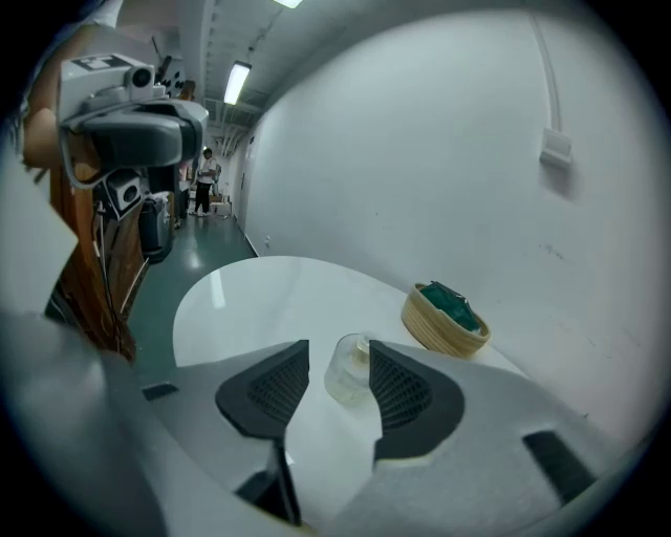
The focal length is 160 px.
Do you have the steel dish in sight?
No.
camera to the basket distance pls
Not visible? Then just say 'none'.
28.2 centimetres.
